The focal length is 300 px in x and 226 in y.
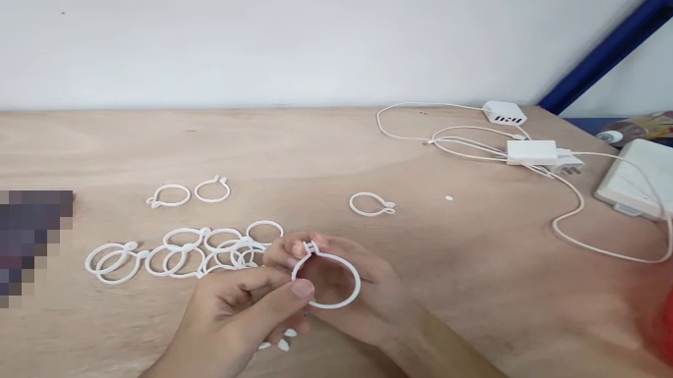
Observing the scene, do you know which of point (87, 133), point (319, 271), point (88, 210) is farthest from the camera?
point (87, 133)

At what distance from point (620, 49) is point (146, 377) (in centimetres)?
91.7

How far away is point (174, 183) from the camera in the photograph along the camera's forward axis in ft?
1.24

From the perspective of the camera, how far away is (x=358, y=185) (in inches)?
17.92

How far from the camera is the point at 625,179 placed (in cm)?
54.6

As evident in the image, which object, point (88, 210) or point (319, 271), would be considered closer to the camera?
point (319, 271)

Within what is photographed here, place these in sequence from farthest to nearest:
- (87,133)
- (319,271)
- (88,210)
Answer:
(87,133) → (88,210) → (319,271)

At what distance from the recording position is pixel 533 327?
36.5 centimetres

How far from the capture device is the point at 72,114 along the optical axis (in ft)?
1.46

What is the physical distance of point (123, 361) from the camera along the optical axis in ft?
0.78

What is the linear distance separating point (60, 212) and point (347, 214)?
367 mm

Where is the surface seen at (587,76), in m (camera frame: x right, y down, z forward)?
(0.462, -0.292, 0.706)

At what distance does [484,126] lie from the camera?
64.9cm

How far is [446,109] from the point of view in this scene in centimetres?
68.3

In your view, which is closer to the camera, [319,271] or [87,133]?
[319,271]

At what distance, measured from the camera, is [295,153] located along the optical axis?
0.48 metres

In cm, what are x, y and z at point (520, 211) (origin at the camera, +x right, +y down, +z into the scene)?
(22.8, 3.3, 48.8)

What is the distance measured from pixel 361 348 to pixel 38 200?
39.3cm

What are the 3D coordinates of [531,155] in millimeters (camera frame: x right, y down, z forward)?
(283, -73, 557)

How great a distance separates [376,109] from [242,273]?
0.53 m

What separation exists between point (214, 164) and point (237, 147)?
62 mm

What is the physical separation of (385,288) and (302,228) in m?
0.16
